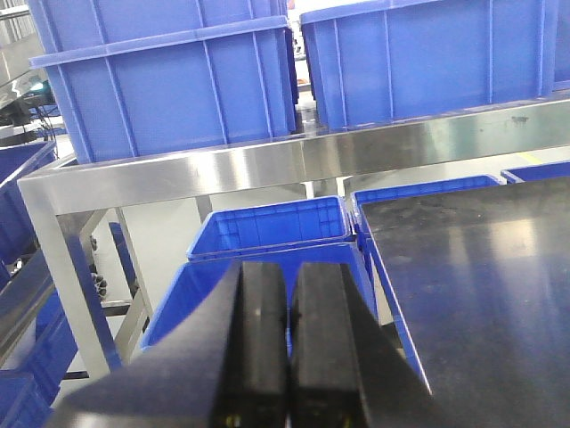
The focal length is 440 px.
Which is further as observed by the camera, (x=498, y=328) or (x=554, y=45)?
(x=554, y=45)

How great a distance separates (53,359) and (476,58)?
3.937 ft

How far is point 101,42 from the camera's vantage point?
0.596 meters

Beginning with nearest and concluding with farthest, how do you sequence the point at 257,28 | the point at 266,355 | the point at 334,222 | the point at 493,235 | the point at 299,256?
1. the point at 266,355
2. the point at 493,235
3. the point at 257,28
4. the point at 299,256
5. the point at 334,222

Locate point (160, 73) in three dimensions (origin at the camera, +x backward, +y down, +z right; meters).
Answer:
(-0.604, -0.164, -0.157)

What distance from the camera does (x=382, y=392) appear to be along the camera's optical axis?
71mm

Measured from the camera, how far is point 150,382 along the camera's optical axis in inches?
2.59

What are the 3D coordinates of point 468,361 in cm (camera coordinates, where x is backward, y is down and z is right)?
(-30.6, 11.7, 13.4)

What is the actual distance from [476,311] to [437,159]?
0.262 m

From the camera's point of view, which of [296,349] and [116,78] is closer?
[296,349]

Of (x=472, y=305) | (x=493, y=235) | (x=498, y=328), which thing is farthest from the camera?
(x=493, y=235)

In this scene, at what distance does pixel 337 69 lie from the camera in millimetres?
608

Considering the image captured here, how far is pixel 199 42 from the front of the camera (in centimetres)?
58.7

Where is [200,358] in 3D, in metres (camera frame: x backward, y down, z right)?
(-0.074, 0.028, -0.013)

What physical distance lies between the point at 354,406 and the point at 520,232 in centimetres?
46.3

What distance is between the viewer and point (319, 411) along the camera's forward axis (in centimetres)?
7.6

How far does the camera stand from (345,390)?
0.073 m

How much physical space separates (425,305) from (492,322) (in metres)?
0.052

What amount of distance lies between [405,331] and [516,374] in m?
0.082

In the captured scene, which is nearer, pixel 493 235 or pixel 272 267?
pixel 272 267

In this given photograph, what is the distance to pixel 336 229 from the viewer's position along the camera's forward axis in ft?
4.485

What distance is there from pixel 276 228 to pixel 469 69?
85.5 cm

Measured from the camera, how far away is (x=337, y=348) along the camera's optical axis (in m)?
0.084
